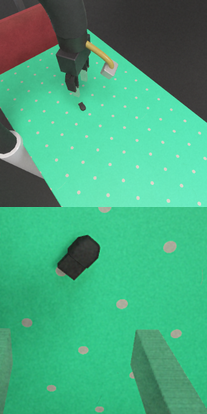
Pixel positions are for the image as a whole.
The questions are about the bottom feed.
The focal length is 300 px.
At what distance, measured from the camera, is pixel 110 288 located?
250 millimetres

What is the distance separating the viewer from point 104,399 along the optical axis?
32.1 cm

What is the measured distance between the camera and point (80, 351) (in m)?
0.284

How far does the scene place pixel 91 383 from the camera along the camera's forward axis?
12.09 inches

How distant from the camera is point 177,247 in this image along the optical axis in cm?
23.7

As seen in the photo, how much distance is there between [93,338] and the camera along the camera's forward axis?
0.277 metres

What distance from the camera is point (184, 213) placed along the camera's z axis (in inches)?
8.80

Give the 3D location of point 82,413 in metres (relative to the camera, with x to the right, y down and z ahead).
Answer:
(-0.023, 0.111, 0.331)

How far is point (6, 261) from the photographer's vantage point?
227mm

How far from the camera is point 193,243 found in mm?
236
